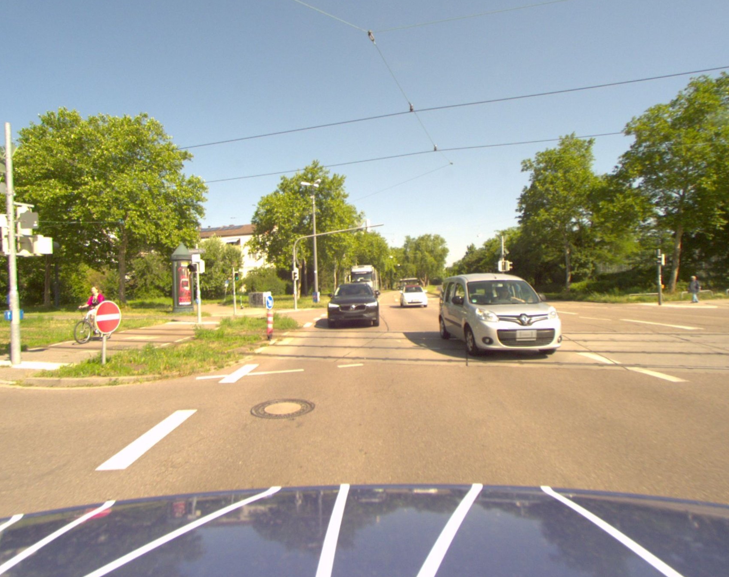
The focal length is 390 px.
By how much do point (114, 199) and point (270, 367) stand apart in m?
26.3

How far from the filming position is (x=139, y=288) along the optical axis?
52391 mm

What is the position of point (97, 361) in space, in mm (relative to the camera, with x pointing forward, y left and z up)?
(8224, 5839, -1597)

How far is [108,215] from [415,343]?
27.2 m

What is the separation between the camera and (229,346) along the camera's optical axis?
440 inches

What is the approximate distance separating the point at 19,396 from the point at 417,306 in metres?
23.2

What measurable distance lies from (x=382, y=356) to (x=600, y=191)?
1197 inches

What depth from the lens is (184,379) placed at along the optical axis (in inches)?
271

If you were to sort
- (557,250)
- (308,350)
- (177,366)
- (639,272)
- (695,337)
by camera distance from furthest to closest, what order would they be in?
(557,250) > (639,272) > (695,337) > (308,350) > (177,366)

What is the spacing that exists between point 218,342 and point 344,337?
3823 mm

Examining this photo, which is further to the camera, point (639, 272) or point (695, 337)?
point (639, 272)

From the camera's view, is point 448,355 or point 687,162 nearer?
point 448,355

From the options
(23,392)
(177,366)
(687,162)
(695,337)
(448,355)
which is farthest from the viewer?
(687,162)

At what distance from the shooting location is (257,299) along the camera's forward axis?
117ft

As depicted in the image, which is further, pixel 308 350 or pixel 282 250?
pixel 282 250

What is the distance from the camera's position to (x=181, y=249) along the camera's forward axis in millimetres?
28511

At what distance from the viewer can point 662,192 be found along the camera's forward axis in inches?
1302

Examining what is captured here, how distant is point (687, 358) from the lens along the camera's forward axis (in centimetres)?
810

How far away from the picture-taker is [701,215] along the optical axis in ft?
100

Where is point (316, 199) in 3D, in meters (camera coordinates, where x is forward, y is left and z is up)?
(37.87, 4.89, 8.59)

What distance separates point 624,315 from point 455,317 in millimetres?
11490

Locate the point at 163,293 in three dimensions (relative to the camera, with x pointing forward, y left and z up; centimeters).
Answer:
(5262, 2796, -69)

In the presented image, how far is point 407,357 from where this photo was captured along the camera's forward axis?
8791 millimetres
